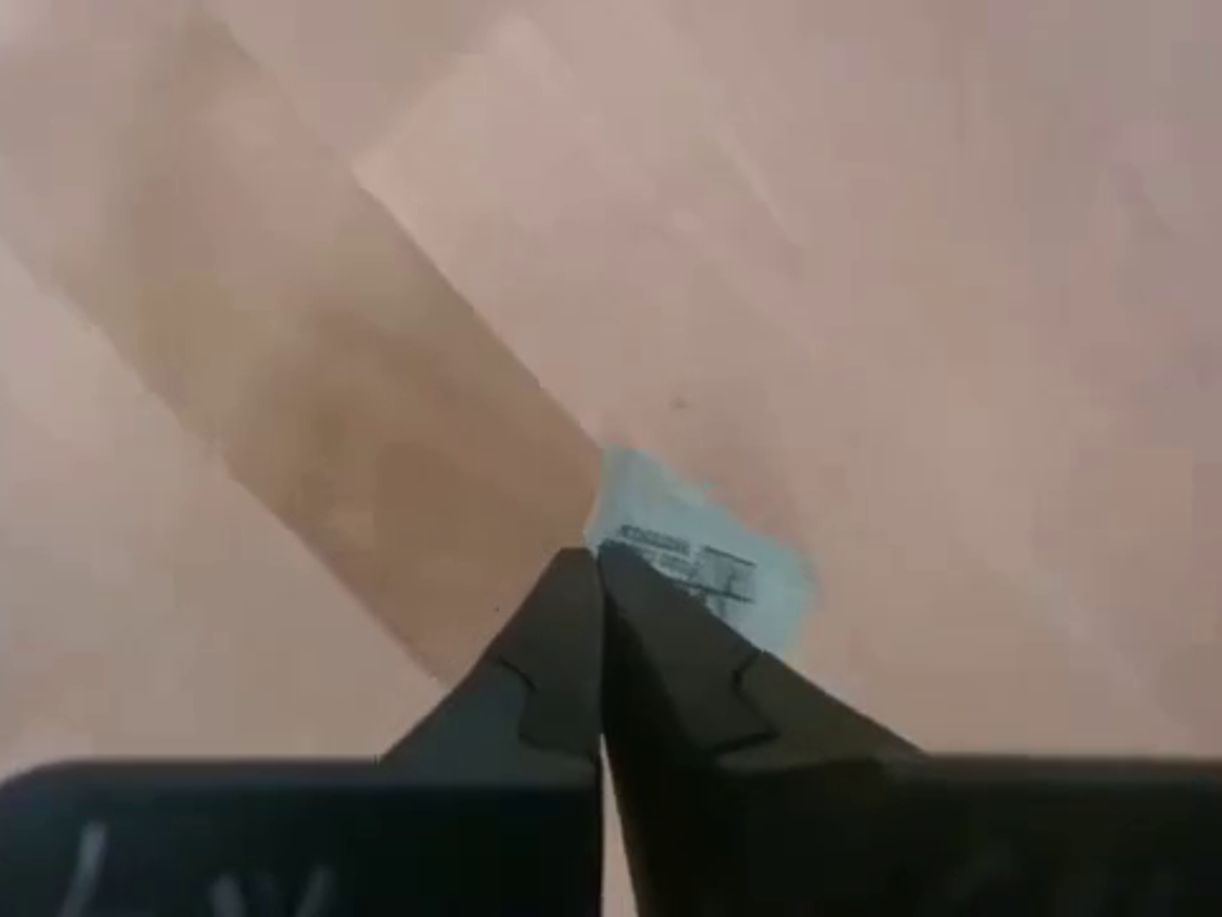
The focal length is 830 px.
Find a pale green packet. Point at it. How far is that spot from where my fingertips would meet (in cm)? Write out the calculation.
Where the fingertips would meet: pixel (581, 599), depth ≈ 10.9 cm
Pale green packet: pixel (660, 518), depth ≈ 14.3 cm
Forward = object depth − fingertip depth = 14.3 − 10.9 = 3.4 cm
Right of the fingertips ≈ 1.7 cm
Down from the fingertips ≈ -0.8 cm
Distance = √(forward² + right² + down²) = √(3.4² + 1.7² + (-0.8)²) = 3.9 cm
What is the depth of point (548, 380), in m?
0.140
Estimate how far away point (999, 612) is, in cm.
14.8
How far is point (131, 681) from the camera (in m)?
0.144
